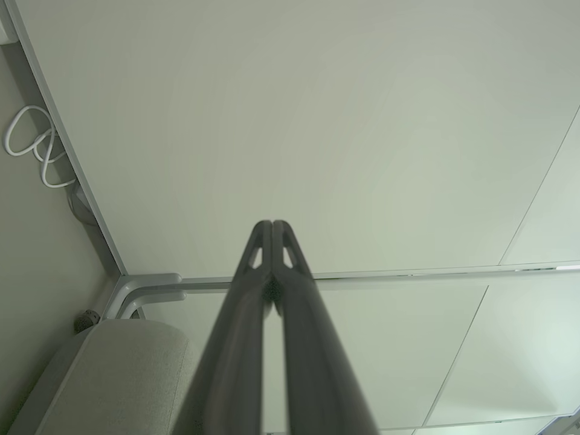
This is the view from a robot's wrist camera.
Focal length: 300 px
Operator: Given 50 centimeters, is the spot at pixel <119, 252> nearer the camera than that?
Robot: no
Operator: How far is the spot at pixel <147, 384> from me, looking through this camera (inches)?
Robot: 21.9 inches
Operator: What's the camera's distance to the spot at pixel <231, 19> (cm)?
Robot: 52.8 centimeters
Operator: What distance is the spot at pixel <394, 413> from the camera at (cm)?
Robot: 143.3 centimeters
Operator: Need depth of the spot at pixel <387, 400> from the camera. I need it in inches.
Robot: 53.3 inches
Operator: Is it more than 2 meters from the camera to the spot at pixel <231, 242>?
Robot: no
